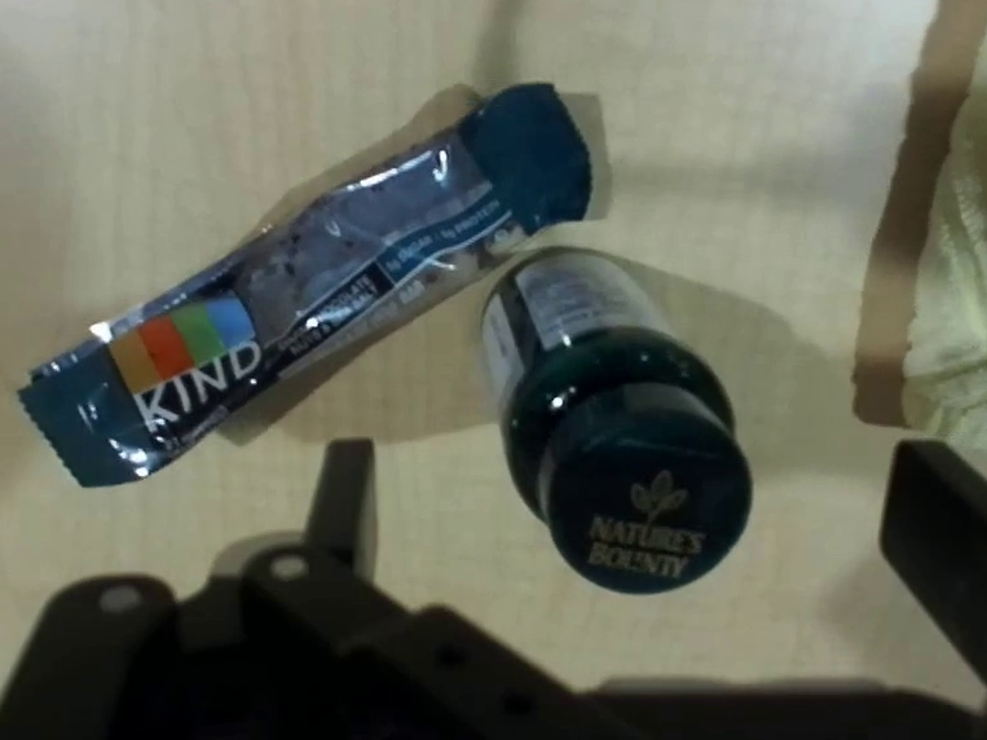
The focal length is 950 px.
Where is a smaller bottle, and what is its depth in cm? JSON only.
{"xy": [617, 424], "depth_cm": 17.4}
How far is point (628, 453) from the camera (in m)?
0.173
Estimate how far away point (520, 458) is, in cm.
19.8
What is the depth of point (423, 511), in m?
0.300
